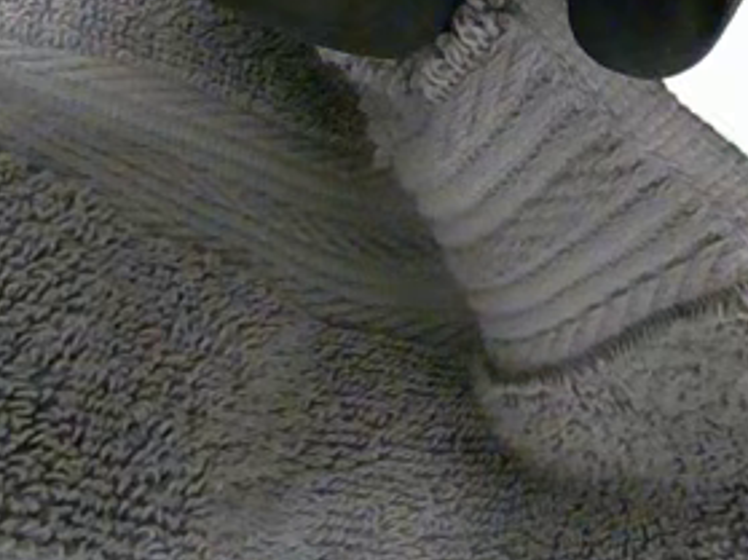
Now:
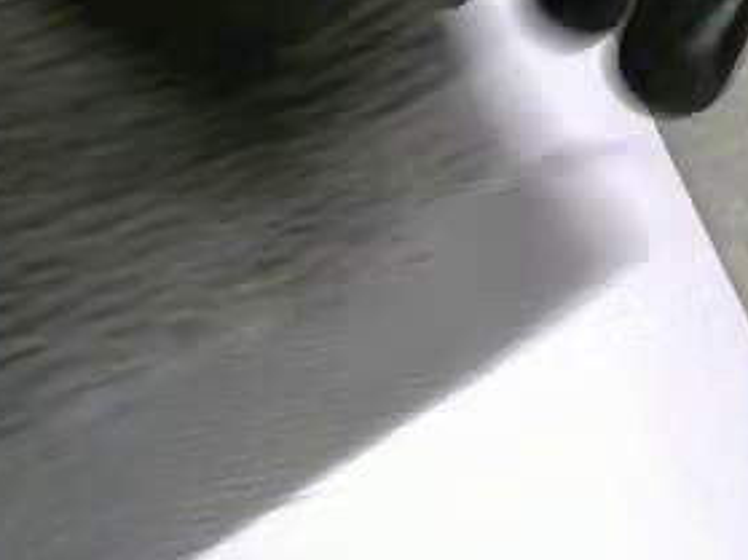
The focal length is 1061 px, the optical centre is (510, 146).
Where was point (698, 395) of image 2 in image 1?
out of view
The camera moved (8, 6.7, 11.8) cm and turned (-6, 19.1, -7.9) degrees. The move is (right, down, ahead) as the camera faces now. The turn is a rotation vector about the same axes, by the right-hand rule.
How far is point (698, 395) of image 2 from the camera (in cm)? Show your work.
Match in image 1: out of view, so can't triangulate
Estimated depth ≈ 44.0 cm
